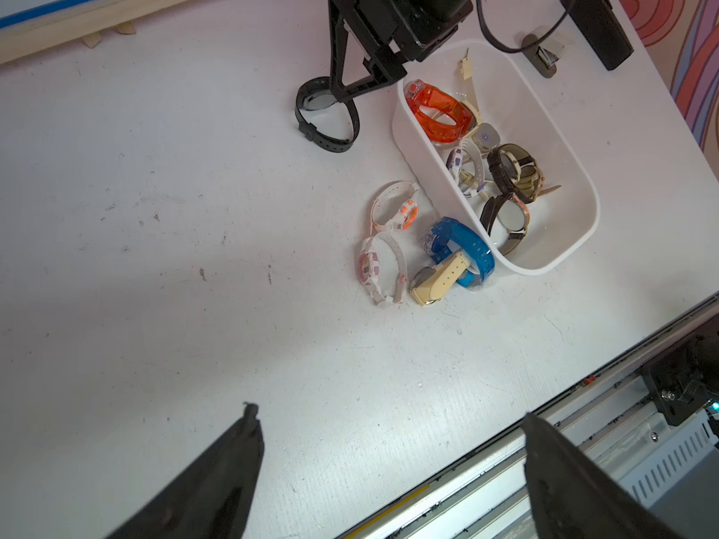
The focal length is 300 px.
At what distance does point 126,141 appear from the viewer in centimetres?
30.0

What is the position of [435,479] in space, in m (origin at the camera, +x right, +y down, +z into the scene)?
(0.073, 0.184, 0.279)

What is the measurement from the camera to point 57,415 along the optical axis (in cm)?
24.6

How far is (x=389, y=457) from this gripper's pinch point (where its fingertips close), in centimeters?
21.3

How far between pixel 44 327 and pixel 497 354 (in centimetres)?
39.9

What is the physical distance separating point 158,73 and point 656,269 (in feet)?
2.13

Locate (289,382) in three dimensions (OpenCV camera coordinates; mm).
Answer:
(-61, 94, 276)

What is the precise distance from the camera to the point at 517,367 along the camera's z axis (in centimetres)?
31.7

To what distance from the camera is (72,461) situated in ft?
0.79

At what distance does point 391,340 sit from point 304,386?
9.0 centimetres

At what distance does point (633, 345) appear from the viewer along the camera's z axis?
35.0 centimetres

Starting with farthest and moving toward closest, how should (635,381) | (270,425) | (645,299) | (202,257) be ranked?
(645,299) > (635,381) > (202,257) > (270,425)

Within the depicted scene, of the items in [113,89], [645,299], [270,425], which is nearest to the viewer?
[270,425]

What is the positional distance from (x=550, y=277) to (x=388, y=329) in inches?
8.55

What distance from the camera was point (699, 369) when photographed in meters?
0.33

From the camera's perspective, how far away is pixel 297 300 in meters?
0.29

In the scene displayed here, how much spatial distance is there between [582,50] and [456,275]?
481 mm

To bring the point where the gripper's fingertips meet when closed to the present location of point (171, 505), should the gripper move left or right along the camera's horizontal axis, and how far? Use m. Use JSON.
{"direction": "left", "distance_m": 0.048}

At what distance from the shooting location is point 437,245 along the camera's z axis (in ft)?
0.99

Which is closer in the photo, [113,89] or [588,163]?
[113,89]

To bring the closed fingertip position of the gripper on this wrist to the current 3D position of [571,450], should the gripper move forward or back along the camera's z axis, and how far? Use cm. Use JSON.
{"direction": "back", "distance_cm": 2.3}

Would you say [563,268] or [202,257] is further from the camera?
[563,268]

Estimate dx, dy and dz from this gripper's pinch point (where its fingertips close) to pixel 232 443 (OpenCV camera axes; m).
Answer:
(-0.044, -0.004, -0.007)

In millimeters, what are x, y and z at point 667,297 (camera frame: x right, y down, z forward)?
(429, 36, 377)

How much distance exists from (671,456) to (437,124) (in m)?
0.45

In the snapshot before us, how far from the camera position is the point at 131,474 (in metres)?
0.24

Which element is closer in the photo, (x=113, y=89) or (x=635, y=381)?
(x=113, y=89)
